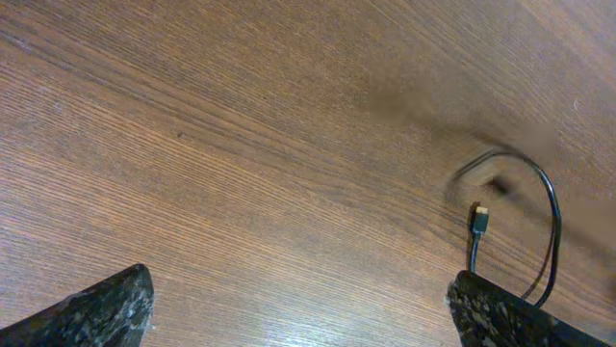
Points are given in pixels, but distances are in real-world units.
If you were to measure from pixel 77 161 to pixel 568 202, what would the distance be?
50.9 cm

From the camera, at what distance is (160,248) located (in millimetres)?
226

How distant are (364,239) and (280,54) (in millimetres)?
175

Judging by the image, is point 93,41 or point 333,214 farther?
point 333,214

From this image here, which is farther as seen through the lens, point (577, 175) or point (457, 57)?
point (577, 175)

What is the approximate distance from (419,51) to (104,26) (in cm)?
25.7

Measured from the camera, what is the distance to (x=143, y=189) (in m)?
0.220

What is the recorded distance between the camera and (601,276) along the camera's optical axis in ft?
1.359

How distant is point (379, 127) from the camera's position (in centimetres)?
28.4

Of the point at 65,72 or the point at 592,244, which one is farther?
the point at 592,244

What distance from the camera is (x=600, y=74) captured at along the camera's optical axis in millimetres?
391

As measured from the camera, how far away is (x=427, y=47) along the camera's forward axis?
0.978 ft

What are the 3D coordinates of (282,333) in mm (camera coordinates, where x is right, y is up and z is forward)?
(-22, -134, 263)

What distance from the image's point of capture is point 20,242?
0.648 feet

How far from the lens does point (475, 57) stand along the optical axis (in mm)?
320

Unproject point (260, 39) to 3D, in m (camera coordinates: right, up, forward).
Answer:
(-0.038, 0.105, 0.243)

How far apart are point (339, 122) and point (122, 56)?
16.8 centimetres

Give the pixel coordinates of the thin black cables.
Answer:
(478,219)
